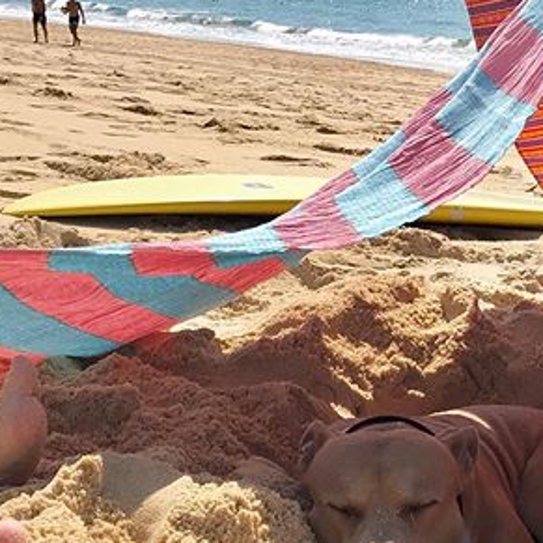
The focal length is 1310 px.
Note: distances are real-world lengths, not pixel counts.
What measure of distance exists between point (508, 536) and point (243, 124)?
8467mm

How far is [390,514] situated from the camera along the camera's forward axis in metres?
3.03

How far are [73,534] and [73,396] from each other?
1.02 m

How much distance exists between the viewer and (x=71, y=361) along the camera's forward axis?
4.12m

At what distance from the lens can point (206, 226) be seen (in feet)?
20.7

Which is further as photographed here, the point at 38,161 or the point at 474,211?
the point at 38,161

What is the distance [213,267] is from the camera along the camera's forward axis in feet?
10.9

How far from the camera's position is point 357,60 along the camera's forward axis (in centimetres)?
2394

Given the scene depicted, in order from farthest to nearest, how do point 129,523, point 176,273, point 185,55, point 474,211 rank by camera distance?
point 185,55, point 474,211, point 176,273, point 129,523

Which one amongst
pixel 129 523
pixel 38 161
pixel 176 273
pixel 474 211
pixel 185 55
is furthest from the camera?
pixel 185 55

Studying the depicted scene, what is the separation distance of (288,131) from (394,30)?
24.0 metres

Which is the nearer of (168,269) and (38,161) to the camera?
(168,269)

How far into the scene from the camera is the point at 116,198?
6494 mm

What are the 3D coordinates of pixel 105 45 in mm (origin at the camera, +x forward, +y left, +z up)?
(23479, 2915, 3983)

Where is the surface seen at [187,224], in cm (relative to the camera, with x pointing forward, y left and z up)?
(634, 40, 22)

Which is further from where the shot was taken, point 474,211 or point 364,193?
point 474,211

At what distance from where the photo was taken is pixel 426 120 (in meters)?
3.49

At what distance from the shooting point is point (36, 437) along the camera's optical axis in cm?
308

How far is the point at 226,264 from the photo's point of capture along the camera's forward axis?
129 inches

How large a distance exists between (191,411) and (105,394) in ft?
0.79

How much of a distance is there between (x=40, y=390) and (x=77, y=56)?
54.7 feet

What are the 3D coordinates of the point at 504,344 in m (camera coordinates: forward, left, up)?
(4.59, -0.83, -0.26)

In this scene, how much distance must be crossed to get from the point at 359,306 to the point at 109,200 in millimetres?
2152
